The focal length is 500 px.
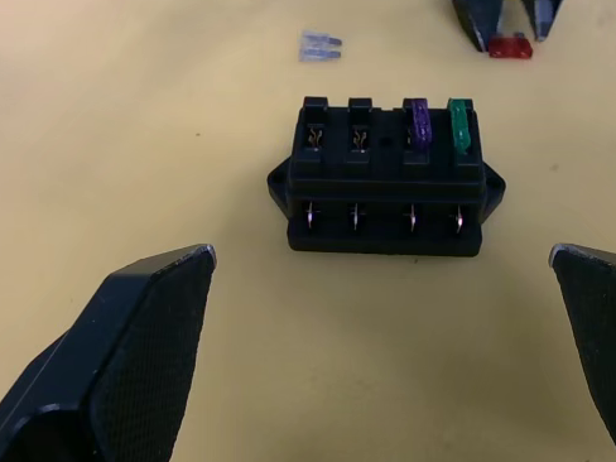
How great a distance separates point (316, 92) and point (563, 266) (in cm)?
14.4

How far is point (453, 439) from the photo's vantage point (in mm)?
124

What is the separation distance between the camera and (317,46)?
23.4cm

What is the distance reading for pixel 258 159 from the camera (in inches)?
7.76

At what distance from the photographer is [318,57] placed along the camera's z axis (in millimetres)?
229

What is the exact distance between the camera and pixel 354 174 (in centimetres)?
15.7

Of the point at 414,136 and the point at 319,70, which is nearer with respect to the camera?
the point at 414,136

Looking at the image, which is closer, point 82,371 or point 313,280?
point 82,371

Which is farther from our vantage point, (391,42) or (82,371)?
(391,42)

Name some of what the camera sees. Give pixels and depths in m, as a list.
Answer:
- purple fuse [415, 124]: 0.155 m
- fuse box [386, 177]: 0.153 m
- greyish fuse [321, 44]: 0.235 m

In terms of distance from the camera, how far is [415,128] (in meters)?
0.154

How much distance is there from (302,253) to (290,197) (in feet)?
0.071

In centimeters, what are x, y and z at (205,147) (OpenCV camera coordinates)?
(-4.1, -3.4, 20.2)

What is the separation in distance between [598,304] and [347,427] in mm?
72

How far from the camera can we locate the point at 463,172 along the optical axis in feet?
0.488

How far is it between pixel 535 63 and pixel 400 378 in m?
0.160

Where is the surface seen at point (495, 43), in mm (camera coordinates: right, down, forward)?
(86, -86, 220)

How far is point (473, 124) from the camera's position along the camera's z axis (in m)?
0.161
